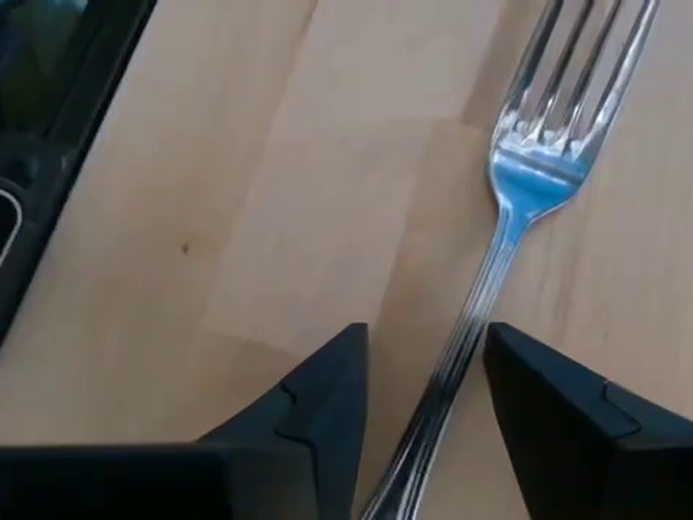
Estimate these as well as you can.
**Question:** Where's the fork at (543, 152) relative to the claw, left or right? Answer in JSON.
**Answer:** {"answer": "right"}

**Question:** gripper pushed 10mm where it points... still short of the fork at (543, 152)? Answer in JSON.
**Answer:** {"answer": true}

